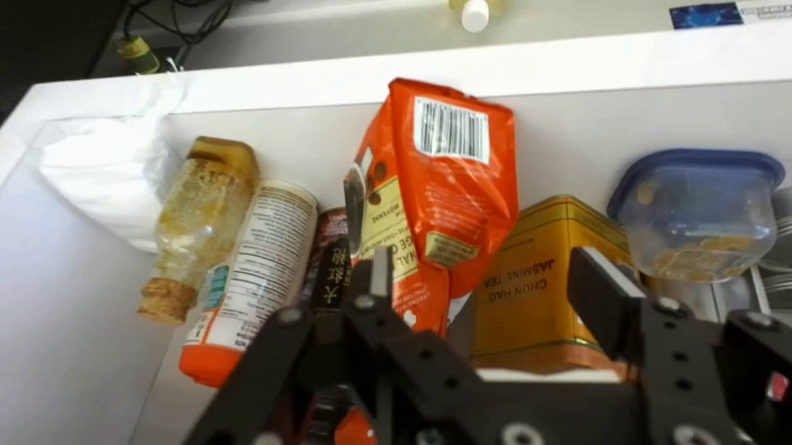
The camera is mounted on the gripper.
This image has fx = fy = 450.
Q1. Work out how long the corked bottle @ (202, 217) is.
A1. 121 mm

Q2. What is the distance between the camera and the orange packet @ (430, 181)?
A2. 209 mm

